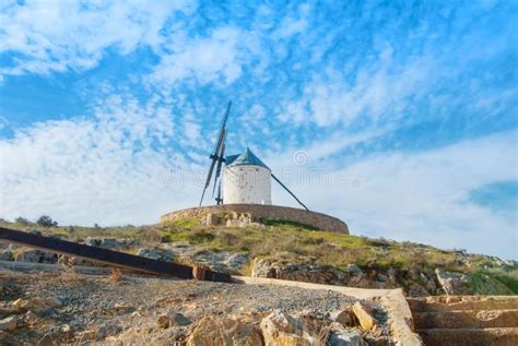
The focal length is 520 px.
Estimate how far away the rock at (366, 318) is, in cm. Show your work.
Endpoints: (353, 303), (372, 330)
Real span ≈ 36.4 cm
Apparent span = √((372 - 353)² + (330 - 303)²) = 33 px
Depth = focal length · real span / apparent span = 520 · 36.4 / 33 = 573.6 cm
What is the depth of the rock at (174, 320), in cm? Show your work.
Endpoints: (156, 323), (190, 318)
Real span ≈ 35.8 cm
Apparent span = √((190 - 156)² + (323 - 318)²) = 34 px
Depth = focal length · real span / apparent span = 520 · 35.8 / 34 = 547.5 cm
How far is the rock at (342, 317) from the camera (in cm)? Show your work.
Endpoints: (330, 317), (354, 317)
Real span ≈ 26.8 cm
Apparent span = 354 - 330 = 24 px
Depth = focal length · real span / apparent span = 520 · 26.8 / 24 = 580.7 cm
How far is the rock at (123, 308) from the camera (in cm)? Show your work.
Endpoints: (112, 309), (134, 307)
Real span ≈ 30.1 cm
Apparent span = √((134 - 112)² + (309 - 307)²) = 22 px
Depth = focal length · real span / apparent span = 520 · 30.1 / 22 = 711.5 cm
